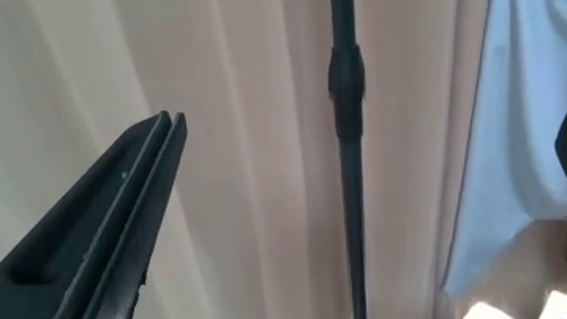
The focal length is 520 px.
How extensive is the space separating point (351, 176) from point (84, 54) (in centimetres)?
36.6

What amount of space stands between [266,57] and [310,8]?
0.094 m

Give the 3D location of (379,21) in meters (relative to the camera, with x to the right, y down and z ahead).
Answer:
(0.127, -0.182, 0.658)

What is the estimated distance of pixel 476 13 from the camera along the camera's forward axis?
61.1 cm

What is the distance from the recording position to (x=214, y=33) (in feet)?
2.252

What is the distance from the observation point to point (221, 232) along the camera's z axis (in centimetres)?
89.6

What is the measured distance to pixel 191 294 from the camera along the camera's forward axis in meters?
0.982

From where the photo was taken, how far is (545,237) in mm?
949

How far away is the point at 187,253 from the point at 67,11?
43.2cm

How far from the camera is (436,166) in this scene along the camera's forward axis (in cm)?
76.0

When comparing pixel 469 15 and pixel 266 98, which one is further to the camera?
pixel 266 98

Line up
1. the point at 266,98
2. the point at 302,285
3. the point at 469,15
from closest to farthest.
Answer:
the point at 469,15 < the point at 266,98 < the point at 302,285

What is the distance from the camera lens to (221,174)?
2.710 ft

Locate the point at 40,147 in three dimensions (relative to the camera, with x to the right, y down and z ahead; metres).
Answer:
(-0.337, -0.018, 0.751)

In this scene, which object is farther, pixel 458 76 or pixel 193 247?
pixel 193 247

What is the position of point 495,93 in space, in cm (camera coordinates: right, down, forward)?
(29.2, -9.1, 67.8)

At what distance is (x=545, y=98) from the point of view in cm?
64.6

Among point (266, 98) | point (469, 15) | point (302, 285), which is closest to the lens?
point (469, 15)

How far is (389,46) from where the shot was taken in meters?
0.674

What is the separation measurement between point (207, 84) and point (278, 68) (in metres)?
0.107

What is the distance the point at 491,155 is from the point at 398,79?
0.626 ft

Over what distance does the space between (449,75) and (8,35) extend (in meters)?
0.548

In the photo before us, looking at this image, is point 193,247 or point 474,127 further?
point 193,247
